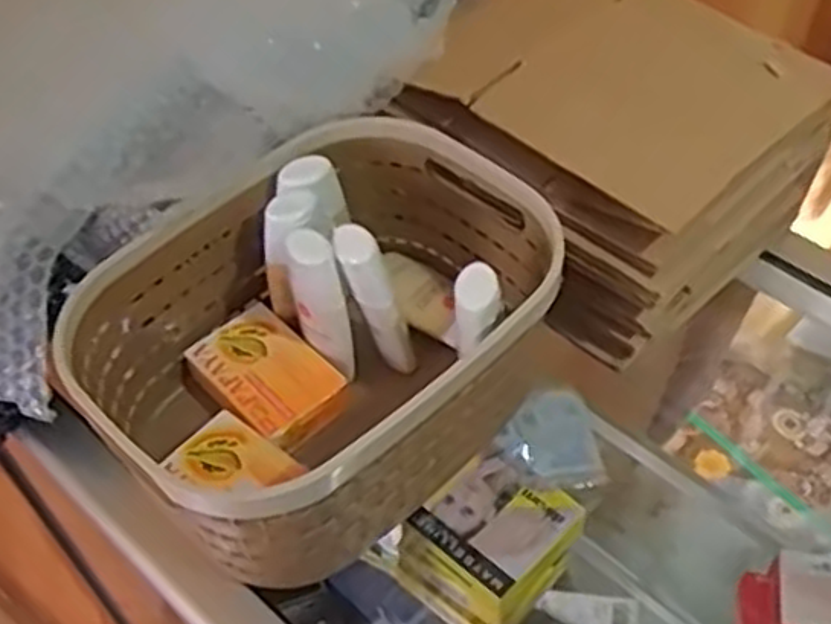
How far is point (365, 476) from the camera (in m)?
0.402
